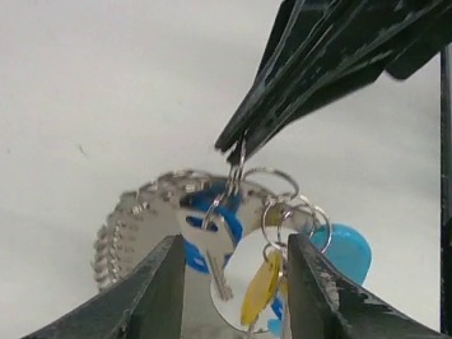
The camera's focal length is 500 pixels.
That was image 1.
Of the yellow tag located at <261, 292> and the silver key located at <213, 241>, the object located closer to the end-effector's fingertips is the silver key.
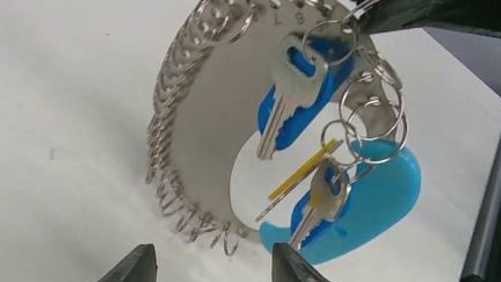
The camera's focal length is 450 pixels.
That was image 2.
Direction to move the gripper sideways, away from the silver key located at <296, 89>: left.
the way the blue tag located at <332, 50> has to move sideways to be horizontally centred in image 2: left.
